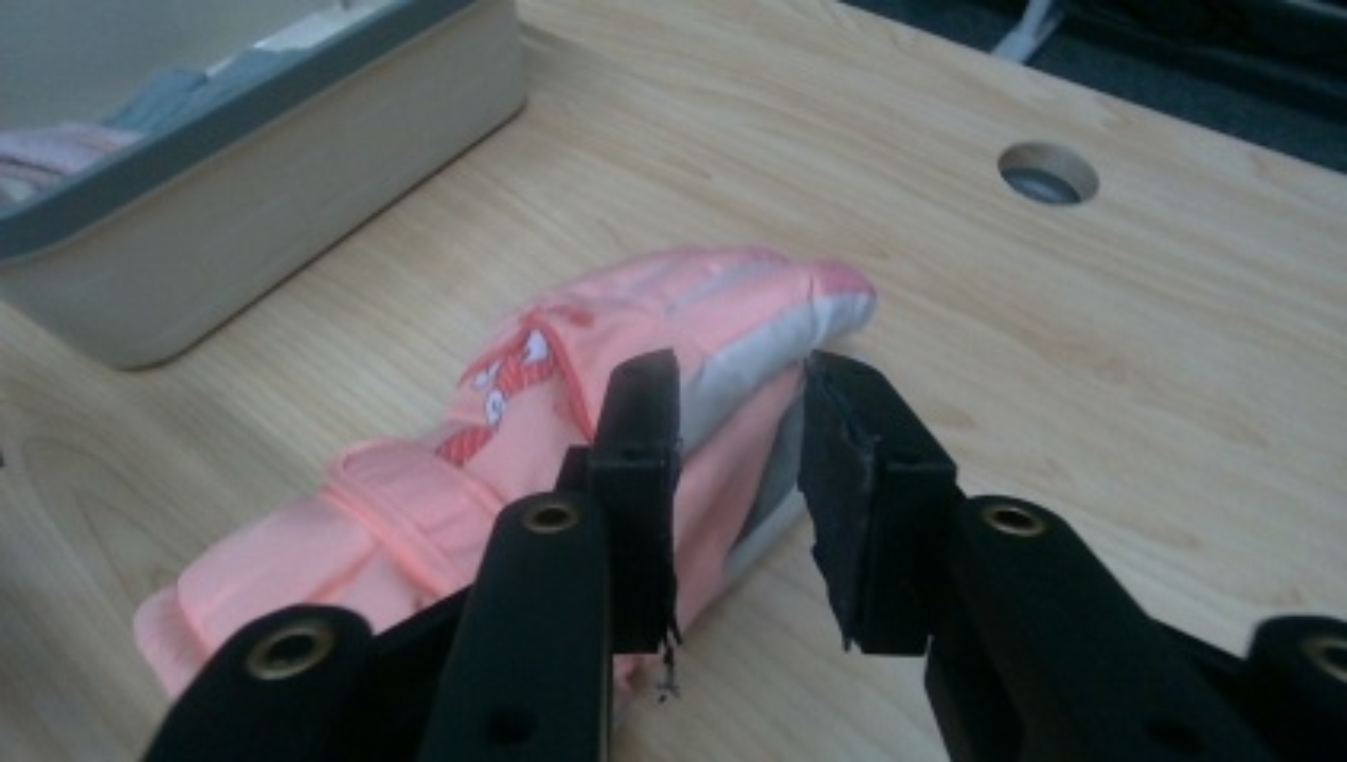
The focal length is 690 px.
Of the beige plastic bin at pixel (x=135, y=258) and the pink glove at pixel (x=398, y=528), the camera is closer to the pink glove.
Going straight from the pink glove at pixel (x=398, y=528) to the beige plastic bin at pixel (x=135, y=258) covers 18 centimetres.
